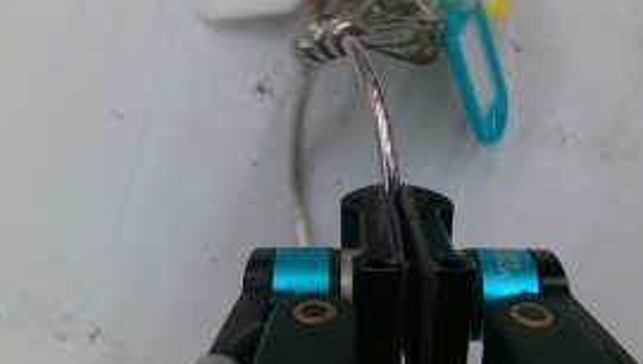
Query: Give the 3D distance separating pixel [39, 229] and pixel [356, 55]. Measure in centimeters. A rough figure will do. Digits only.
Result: 15
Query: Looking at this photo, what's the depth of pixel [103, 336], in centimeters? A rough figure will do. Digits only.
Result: 20
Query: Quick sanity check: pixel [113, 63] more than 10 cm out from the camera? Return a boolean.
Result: True
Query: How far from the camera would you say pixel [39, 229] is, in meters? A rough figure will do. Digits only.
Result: 0.21
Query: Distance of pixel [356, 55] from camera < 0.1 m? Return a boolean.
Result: False
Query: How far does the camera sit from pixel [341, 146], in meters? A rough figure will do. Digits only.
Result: 0.18
